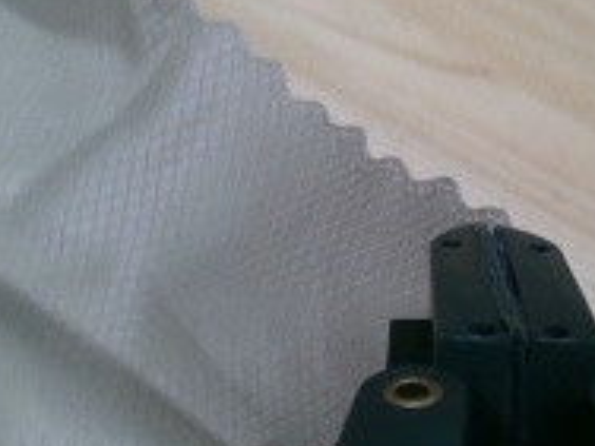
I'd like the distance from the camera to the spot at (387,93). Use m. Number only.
0.187

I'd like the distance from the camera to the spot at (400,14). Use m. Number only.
0.201

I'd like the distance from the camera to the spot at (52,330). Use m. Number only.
0.138

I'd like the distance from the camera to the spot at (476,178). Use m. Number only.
0.173

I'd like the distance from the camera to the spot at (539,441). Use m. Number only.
0.076

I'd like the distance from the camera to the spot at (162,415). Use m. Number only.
0.124

